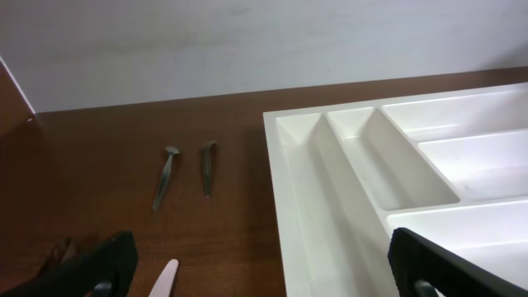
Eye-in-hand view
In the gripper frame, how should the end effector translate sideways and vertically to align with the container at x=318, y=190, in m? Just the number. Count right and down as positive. [0.07, 0.13]
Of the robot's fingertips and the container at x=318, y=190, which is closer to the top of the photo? the container at x=318, y=190
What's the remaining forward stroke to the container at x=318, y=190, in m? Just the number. 0.22
